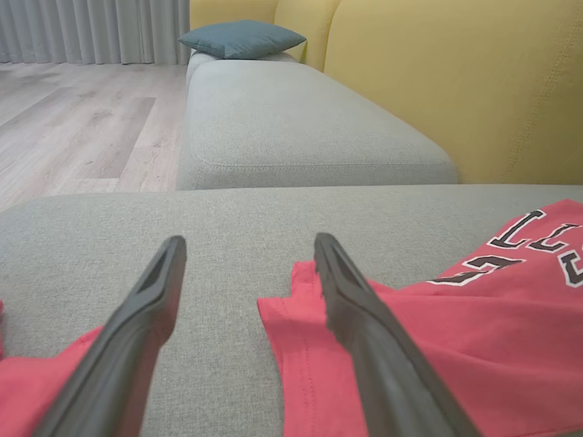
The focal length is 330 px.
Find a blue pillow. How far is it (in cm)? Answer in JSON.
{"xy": [241, 37], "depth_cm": 155.0}
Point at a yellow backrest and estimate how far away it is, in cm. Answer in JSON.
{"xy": [492, 72], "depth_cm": 62.6}
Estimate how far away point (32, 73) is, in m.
2.816
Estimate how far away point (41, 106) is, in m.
1.999
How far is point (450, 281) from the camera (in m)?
0.216
